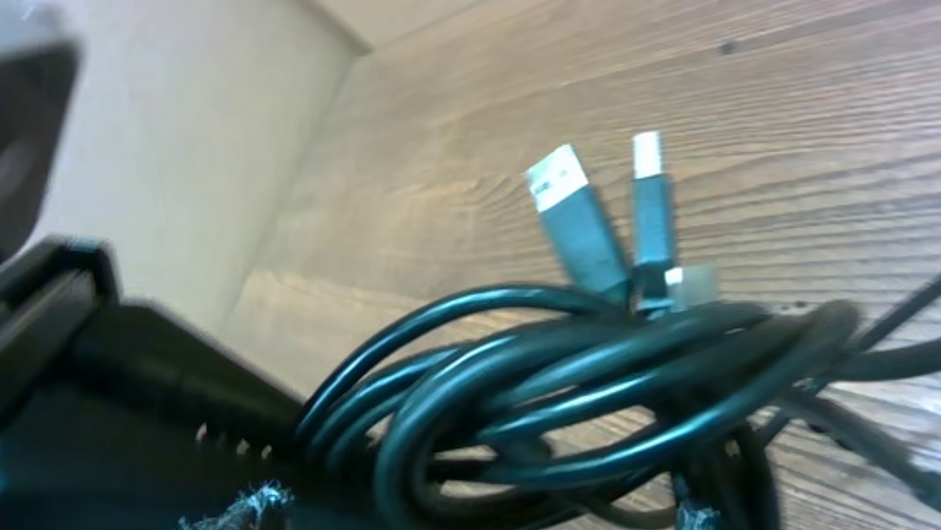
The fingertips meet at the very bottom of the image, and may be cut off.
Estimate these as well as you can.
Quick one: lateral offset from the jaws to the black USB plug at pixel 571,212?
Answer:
0.019 m to the right.
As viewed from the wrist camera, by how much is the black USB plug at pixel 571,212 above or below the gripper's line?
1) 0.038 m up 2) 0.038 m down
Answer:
1
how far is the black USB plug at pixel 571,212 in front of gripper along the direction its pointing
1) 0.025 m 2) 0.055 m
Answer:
2
